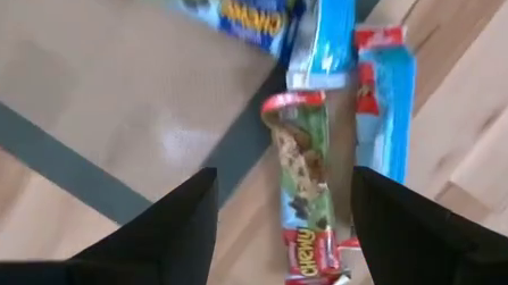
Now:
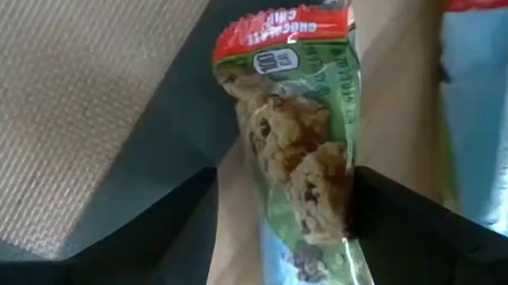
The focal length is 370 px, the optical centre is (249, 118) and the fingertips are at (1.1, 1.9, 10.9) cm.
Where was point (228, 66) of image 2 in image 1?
[268, 115]
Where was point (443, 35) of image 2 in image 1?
[353, 124]
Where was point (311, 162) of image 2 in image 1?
[301, 158]
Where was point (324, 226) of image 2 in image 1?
[306, 188]
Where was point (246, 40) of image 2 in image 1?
[276, 104]
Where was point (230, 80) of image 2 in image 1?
[268, 120]
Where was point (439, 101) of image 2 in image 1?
[351, 154]
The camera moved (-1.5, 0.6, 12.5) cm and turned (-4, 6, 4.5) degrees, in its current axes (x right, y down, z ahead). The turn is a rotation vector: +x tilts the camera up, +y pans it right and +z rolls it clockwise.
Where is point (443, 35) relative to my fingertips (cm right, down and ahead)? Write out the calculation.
Match in image 1: (353, 124)
Lens distortion: small
With the camera's turn undone = (353, 124) rotated by (4, -6, -4.5) degrees = (312, 92)
Shift in x = 312 - 443 = -131 px
Pixels from centre = 312 - 249 = 63 px
Depth = (focal length * move right - pixels from centre * move ahead) / shift = (370 * (-1.5) - 63 * 12.5) / (-131) = (-555 - 787.5) / (-131) = -1342.5 / (-131) = 10.2 cm
Right of the camera = (x - centre x) * depth / focal length = (443 - 249) * 10.2 / 370 = 5.3 cm
Down from the camera = (y - centre y) * depth / focal length = (35 - 118) * 10.2 / 370 = -2.3 cm
From the fingertips = (right, down, depth) - fingertips = (5.3, -2.3, 10.2) - (1.1, 1.9, 10.9) = (4.2, -4.2, -0.7) cm
Between the fingers? no
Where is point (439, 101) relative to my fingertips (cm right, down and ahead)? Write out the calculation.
Match in image 1: (351, 154)
Lens distortion: small
With the camera's turn undone = (351, 154) rotated by (4, -6, -4.5) degrees = (311, 121)
Shift in x = 311 - 439 = -128 px
Pixels from centre = 311 - 249 = 62 px
Depth = (focal length * move right - pixels from centre * move ahead) / shift = (370 * (-1.5) - 62 * 12.5) / (-128) = (-555 - 775) / (-128) = -1330 / (-128) = 10.4 cm
Right of the camera = (x - centre x) * depth / focal length = (439 - 249) * 10.4 / 370 = 5.3 cm
Down from the camera = (y - centre y) * depth / focal length = (101 - 118) * 10.4 / 370 = -0.5 cm
From the fingertips = (right, down, depth) - fingertips = (5.3, -0.5, 10.4) - (1.1, 1.9, 10.9) = (4.2, -2.4, -0.5) cm
Between the fingers? no
